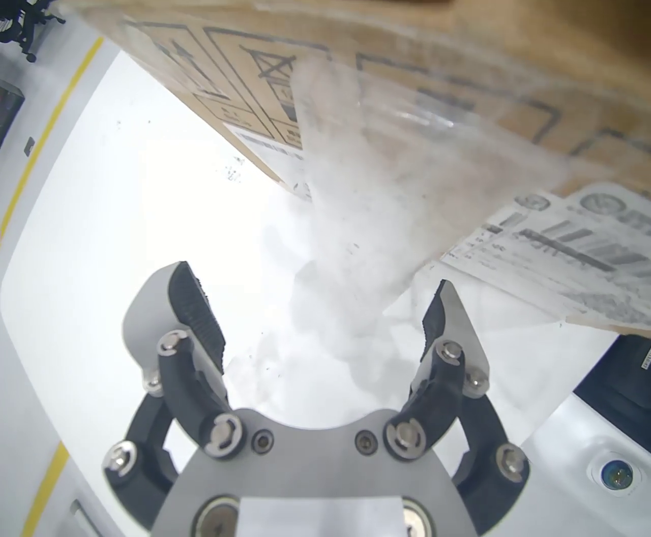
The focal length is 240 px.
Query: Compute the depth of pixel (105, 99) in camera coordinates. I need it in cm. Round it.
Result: 29
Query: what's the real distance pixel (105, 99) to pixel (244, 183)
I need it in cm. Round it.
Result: 26
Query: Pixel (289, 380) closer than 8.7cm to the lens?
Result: no
